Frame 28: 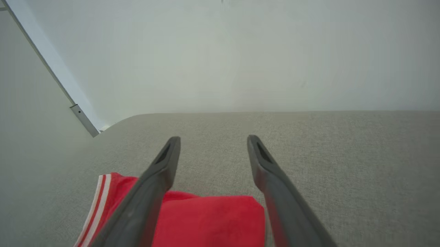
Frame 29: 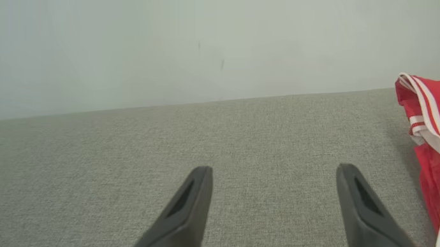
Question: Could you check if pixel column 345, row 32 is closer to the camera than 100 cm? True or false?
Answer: true

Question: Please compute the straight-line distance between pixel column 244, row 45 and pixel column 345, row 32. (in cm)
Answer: Straight line: 16.2 cm.

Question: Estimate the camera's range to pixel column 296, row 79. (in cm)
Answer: It's about 53.4 cm away.

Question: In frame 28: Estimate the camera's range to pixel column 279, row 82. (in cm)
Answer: Close to 46.3 cm.

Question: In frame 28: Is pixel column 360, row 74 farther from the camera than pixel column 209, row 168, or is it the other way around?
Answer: Pixel column 360, row 74, by depth.

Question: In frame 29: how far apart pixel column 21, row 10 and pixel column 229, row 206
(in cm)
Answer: ~53.3 cm

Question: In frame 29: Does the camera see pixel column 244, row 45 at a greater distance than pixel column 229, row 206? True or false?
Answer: true

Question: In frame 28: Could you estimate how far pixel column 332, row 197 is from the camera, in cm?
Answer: Roughly 16.3 cm.

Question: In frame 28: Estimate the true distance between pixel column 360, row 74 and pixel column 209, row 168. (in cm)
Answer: Straight line: 40.2 cm.

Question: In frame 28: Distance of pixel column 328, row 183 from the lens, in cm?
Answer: About 17.6 cm.

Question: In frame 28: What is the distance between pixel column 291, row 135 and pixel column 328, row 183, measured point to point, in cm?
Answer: Roughly 10.3 cm.

